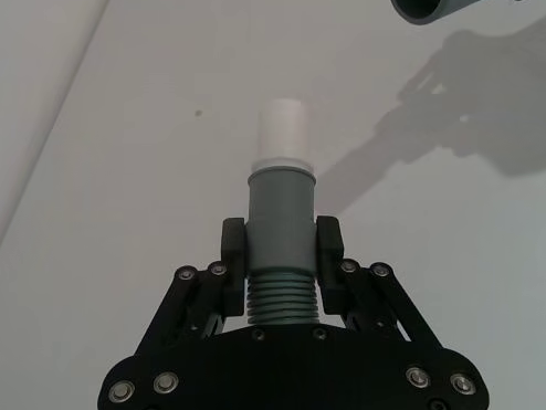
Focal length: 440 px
How far are pixel <16, 280> and pixel <6, 360> from each other?
A: 2 inches
B: 1 inch

A

Pixel <403, 0> vs pixel <6, 360>: is the first one farther from the camera?
A: Yes
B: No

B

Of pixel <264, 202> and pixel <16, 280>, is the latter farther from the camera?
A: Yes
B: No

A

Pick the farther one: pixel <433, 117> or pixel <187, 346>.
A: pixel <433, 117>
B: pixel <187, 346>

A

Tell me how far into the scene pixel <392, 177> sits, measured from the camera.
A: 18 inches
B: 11 inches

B

